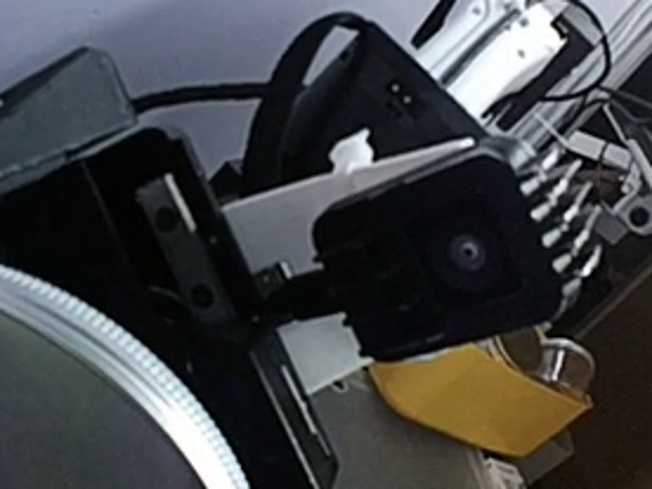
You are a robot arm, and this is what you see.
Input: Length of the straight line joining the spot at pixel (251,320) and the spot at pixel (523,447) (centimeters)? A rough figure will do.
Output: 82 centimeters
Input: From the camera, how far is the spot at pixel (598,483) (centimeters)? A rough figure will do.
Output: 242 centimeters
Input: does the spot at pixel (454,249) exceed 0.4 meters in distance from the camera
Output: No
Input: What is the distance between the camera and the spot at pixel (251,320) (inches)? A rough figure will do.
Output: 7 inches
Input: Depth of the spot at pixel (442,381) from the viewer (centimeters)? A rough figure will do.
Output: 81 centimeters
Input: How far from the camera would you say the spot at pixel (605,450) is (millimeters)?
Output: 2453 millimeters
